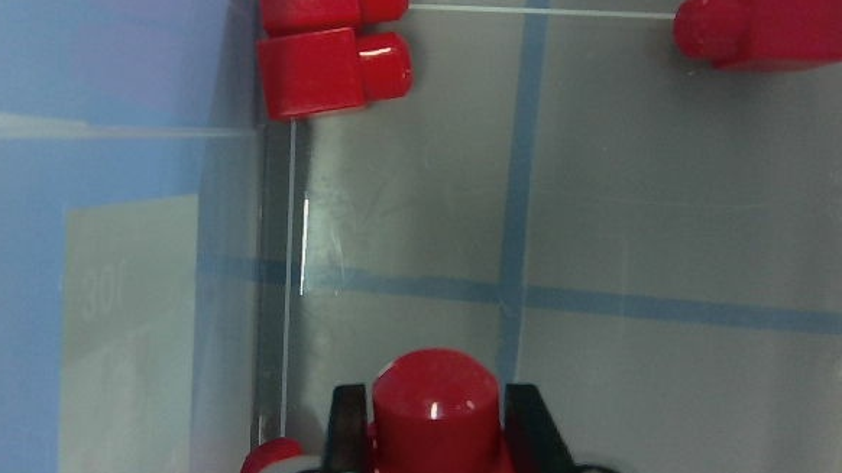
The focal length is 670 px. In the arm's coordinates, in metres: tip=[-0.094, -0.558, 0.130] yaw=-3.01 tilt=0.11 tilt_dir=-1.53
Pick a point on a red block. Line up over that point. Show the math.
Red block: at (770, 23)
Going straight down, the gripper lands at: (411, 316)
Gap right in the image ≈ 0.136 m
Gap up in the image ≈ 0.114 m
Image right, in the arm's axes = (cos(yaw), sin(yaw)) = (cos(-3.01), sin(-3.01)) = (-0.991, -0.131)
Image up, in the arm's axes = (-sin(yaw), cos(yaw)) = (0.131, -0.991)
Move = gap right · image right + gap up · image up = 0.136 · (-0.991, -0.131) + 0.114 · (0.131, -0.991) = (-0.120, -0.131) m
Goal = tip + move = (-0.094, -0.558) + (-0.120, -0.131) = (-0.214, -0.689) m
Distance to move = √((-0.120)² + (-0.131)²) = 0.178 m
Already lined up (within 0.02 m)? 0.178 ≥ 0.02, so no
